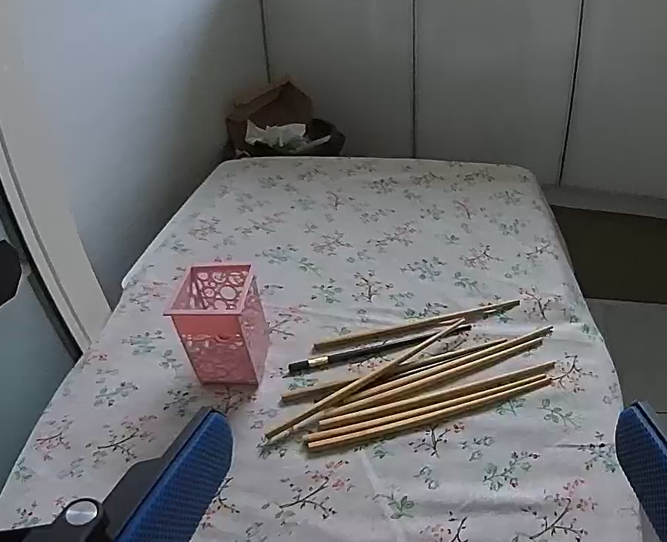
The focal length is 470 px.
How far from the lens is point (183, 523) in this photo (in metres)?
0.085

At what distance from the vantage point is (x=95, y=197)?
70.4cm

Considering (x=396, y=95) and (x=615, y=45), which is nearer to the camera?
(x=615, y=45)

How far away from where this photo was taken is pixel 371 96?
117.3cm

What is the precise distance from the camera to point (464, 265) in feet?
1.918

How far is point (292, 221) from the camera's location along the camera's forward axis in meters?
0.708

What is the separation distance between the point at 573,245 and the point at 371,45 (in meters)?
0.724

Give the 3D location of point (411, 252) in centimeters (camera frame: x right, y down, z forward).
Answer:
(10.3, -2.5, 61.6)

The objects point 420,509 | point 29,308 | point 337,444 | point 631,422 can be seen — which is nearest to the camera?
point 631,422

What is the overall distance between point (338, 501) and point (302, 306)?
252mm

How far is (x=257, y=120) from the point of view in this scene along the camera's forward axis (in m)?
1.081

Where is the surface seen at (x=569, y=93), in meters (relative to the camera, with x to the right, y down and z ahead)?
(0.564, -0.447, 1.005)

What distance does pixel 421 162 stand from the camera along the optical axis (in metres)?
0.807

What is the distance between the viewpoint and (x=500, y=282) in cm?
54.9

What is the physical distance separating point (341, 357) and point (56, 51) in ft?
1.933

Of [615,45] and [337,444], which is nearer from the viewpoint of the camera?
[337,444]

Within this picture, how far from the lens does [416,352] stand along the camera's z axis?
0.466 metres

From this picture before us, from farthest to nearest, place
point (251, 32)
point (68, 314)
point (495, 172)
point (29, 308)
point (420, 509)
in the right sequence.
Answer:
point (251, 32) → point (495, 172) → point (68, 314) → point (29, 308) → point (420, 509)

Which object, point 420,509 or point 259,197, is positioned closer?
point 420,509

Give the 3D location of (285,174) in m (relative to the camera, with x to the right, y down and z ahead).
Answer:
(-0.089, -0.169, 0.827)

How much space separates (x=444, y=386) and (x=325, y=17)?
3.261 ft

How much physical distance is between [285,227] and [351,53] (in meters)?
0.656

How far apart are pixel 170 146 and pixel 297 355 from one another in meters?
0.584
